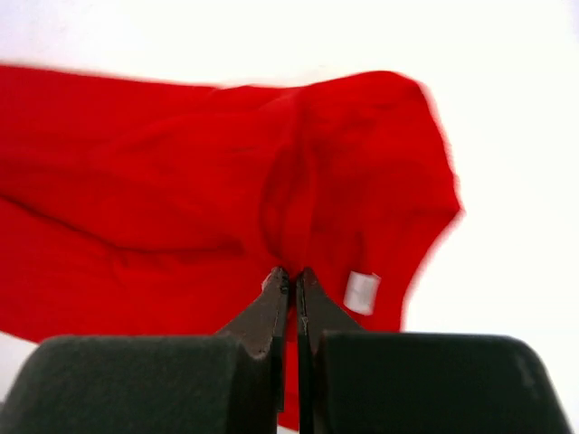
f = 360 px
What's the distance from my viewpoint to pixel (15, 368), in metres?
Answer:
About 0.342 m from the camera.
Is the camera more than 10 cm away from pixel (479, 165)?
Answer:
Yes
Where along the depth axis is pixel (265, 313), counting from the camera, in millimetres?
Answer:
Somewhere near 95 mm.
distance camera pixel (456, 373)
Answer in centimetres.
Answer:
Roughly 3.2 cm from the viewpoint.
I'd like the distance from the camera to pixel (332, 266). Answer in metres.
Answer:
Looks like 0.256 m.
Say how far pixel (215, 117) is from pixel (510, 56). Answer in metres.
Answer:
It's about 0.198 m.
